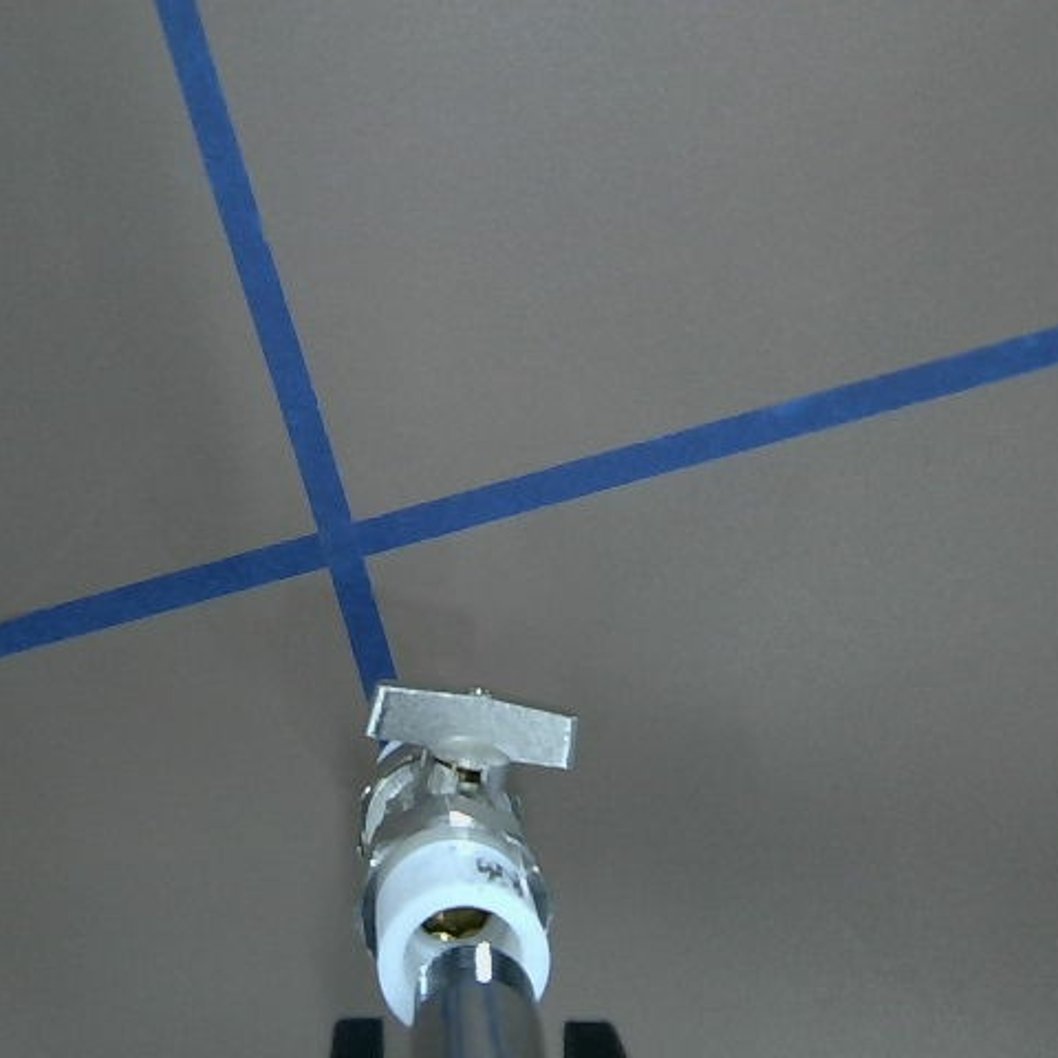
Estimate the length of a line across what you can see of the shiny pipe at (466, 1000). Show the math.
Real span ≈ 2.0 cm
Edge pixels: (417, 1000), (534, 1000)
Span in pixels = 534 − 417 = 117 px
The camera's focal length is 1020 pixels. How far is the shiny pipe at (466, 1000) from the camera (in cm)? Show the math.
Depth = focal length × real span ÷ span in pixels = 1020 × 2.0 ÷ 117 = 17.4 cm
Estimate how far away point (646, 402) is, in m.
0.274
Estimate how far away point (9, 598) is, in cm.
28.1
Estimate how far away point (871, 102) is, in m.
0.263
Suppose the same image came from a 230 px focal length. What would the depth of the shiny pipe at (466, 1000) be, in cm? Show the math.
Depth = focal length × real span ÷ span in pixels = 230 × 2.0 ÷ 117 = 3.9 cm
